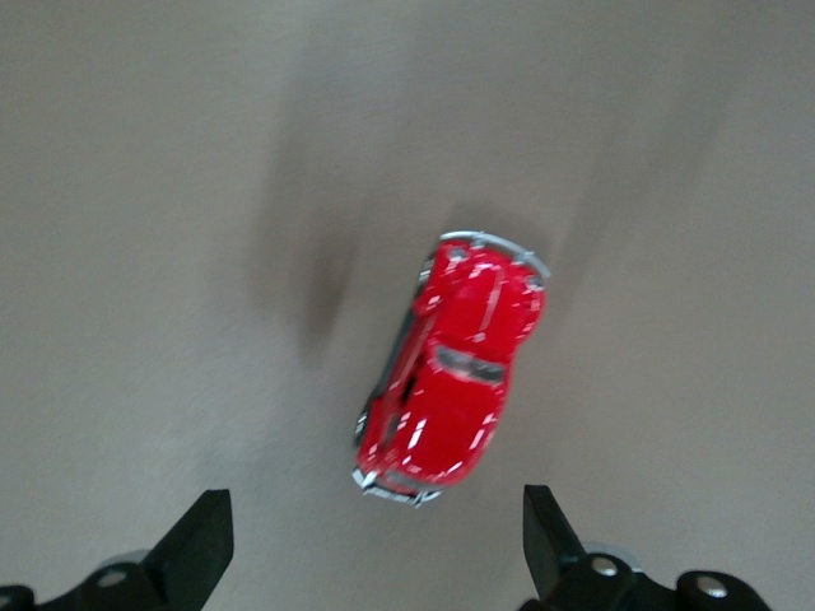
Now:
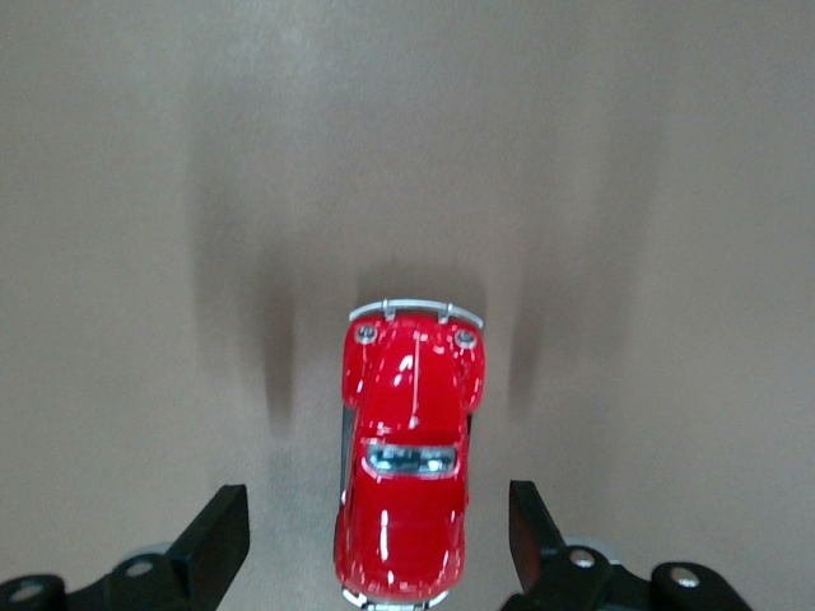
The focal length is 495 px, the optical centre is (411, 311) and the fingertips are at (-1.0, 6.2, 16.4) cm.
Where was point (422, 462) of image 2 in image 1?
[476, 371]
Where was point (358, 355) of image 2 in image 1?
[441, 272]
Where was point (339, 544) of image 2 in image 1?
[371, 427]
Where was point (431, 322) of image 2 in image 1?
[508, 260]
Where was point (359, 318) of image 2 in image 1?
[451, 240]
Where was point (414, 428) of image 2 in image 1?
[478, 342]
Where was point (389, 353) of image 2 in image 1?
[470, 276]
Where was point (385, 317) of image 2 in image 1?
[471, 245]
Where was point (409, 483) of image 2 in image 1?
[461, 384]
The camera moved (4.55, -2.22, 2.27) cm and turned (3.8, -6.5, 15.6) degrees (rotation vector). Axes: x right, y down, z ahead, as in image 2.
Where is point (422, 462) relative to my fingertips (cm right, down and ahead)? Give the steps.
In image 1: (476, 371)
Lens distortion: small
Without the rotation = (476, 371) rotated by (-3.8, 6.5, -15.6) degrees = (553, 378)
Parallax in x = 553 - 422 = 131 px
Pixels from centre = 553 - 411 = 142 px
Depth = (focal length × move right - pixels from centre × move ahead) / parallax = (495 × 4.55 - 142 × 2.27) / 131 = (2252.25 - 322.34) / 131 = 1929.91 / 131 = 14.7 cm
Right of the camera = (x - centre x) × depth / focal length = (422 - 411) × 14.7 / 495 = 0.3 cm
Down from the camera = (y - centre y) × depth / focal length = (462 - 311) × 14.7 / 495 = 4.5 cm
From the fingertips = (right, down, depth) - fingertips = (0.3, 4.5, 14.7) - (-1.0, 6.2, 16.4) = (1.3, -1.7, -1.7) cm
If I closed now, would that point be between the fingertips? no
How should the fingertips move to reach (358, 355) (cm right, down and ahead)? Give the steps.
In image 1: (441, 272)
Lens distortion: small
Without the rotation = (441, 272) rotated by (-3.8, 6.5, -15.6) degrees = (490, 290)
Parallax in x = 490 - 358 = 132 px
Pixels from centre = 490 - 411 = 79 px
Depth = (focal length × move right - pixels from centre × move ahead) / parallax = (495 × 4.55 - 79 × 2.27) / 132 = (2252.25 - 179.33) / 132 = 2072.92 / 132 = 15.7 cm
Right of the camera = (x - centre x) × depth / focal length = (358 - 411) × 15.7 / 495 = -1.7 cm
Down from the camera = (y - centre y) × depth / focal length = (355 - 311) × 15.7 / 495 = 1.4 cm
From the fingertips = (right, down, depth) - fingertips = (-1.7, 1.4, 15.7) - (-1.0, 6.2, 16.4) = (-0.7, -4.8, -0.7) cm
If I closed now, would that point be between the fingertips? no
